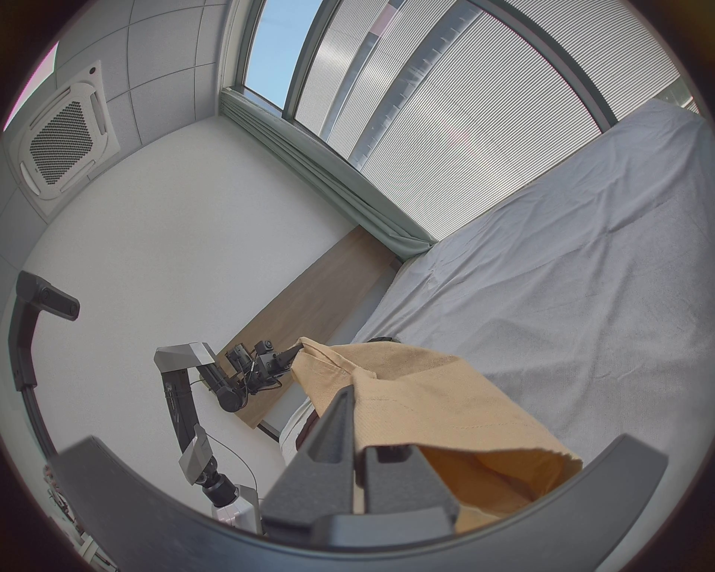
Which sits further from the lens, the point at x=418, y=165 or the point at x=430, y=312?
the point at x=418, y=165

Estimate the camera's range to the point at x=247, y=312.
101.5 centimeters

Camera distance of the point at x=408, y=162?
107.3 centimeters

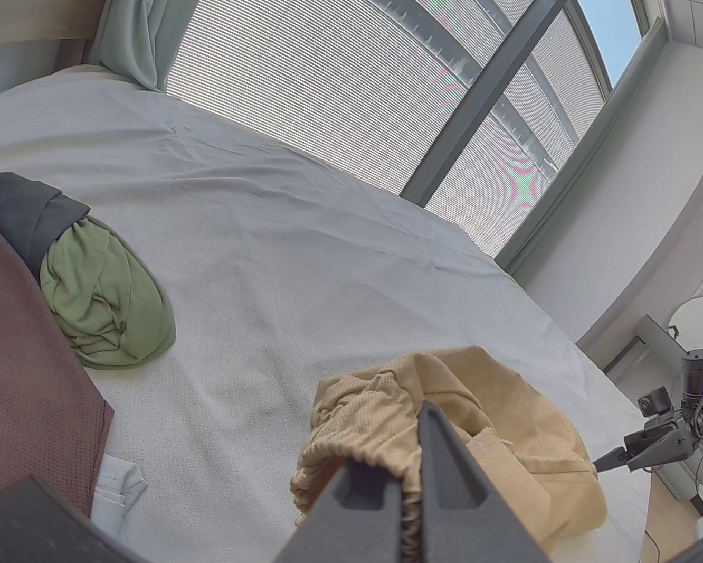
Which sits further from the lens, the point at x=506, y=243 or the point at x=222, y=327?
the point at x=506, y=243

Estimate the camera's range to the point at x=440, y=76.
109.6 centimeters

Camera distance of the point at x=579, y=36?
94.9 centimeters

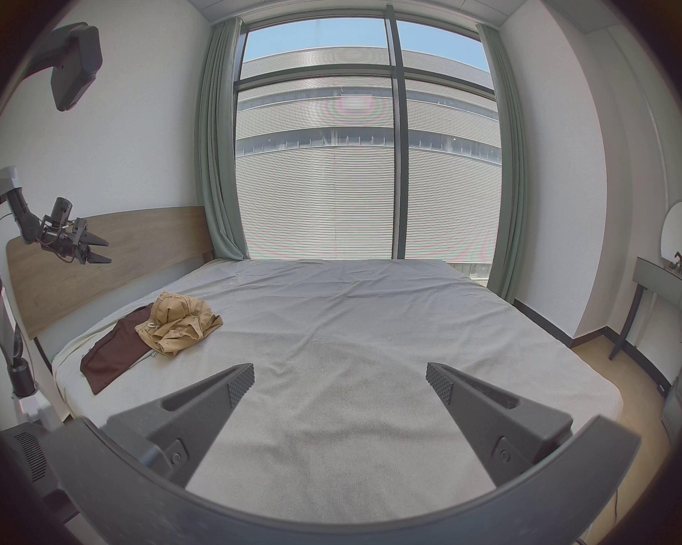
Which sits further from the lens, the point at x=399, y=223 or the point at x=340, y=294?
the point at x=399, y=223

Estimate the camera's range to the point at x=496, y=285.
137.8 centimeters

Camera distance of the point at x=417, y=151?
123.9 centimeters

